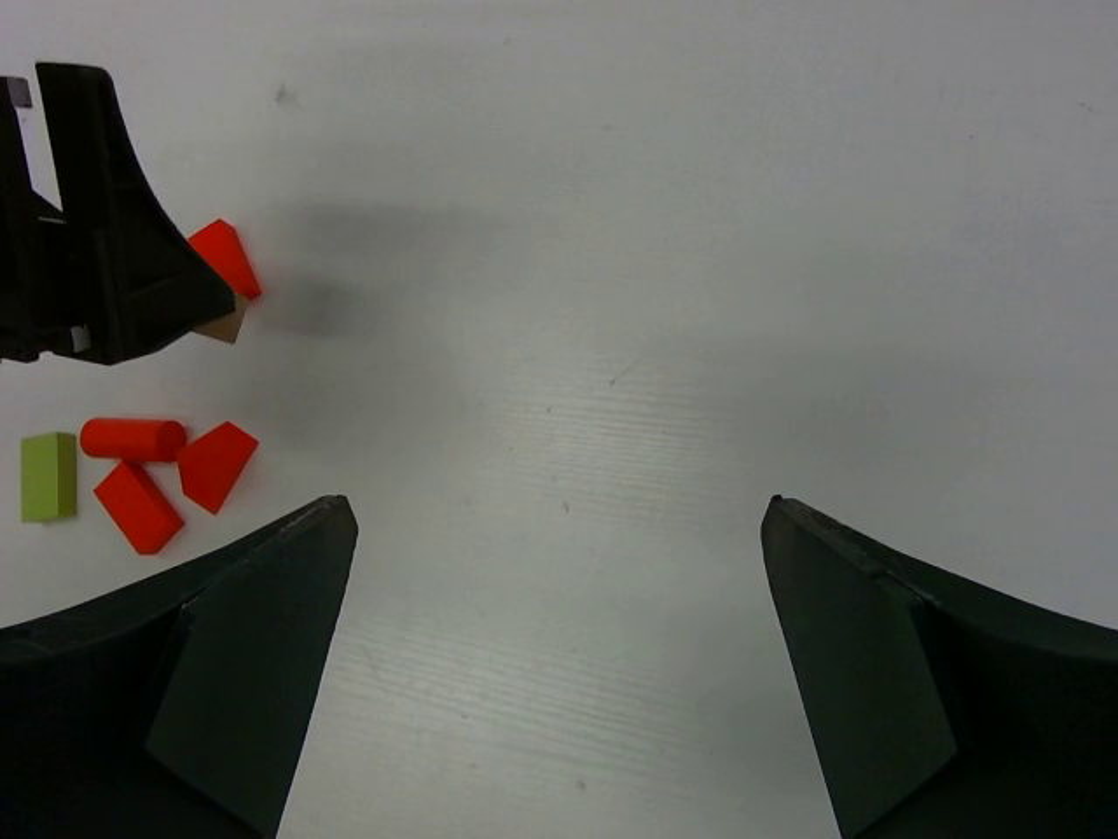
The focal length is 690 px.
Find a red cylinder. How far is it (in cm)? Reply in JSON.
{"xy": [149, 441], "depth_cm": 37.2}
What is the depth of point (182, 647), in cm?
8.4
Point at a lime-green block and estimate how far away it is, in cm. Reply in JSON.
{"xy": [48, 455], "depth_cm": 39.4}
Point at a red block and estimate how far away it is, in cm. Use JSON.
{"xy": [142, 511], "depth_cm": 37.8}
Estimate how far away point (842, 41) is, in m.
0.357
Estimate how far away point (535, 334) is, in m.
0.362
